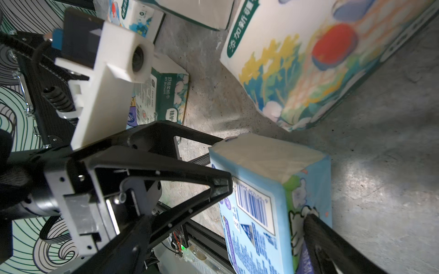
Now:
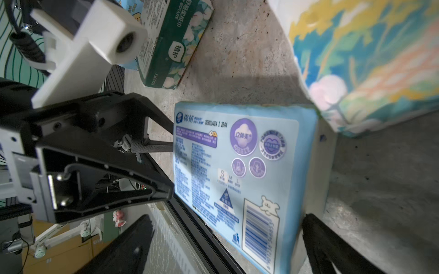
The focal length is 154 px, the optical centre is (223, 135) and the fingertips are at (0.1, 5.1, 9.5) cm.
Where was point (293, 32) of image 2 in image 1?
[241, 79]
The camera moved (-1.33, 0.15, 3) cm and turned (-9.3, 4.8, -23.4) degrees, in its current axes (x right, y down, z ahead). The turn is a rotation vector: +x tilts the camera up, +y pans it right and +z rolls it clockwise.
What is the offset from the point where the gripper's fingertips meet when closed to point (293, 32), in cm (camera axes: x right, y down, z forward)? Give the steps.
In image 1: (241, 79)
Lens distortion: small
Without the rotation = (241, 79) rotated by (9.3, -4.8, 23.4) degrees = (256, 61)
Parallax in x = 256 − 293 = -37 px
Pixels from centre = 256 − 223 = 33 px
Depth = (focal length × move right − pixels from centre × move ahead) ÷ parallax = (154 × (-1.33) − 33 × 3) ÷ (-37) = (-204.82 − 99) ÷ (-37) = -303.82 ÷ (-37) = 8.2 cm
Right of the camera ≈ 3.7 cm
Down from the camera ≈ -5.2 cm
Offset = (right, down, depth) − fingertips = (3.7, -5.2, 8.2) − (0.1, 5.1, 9.5) = (3.6, -10.3, -1.3) cm
Between the fingers? no
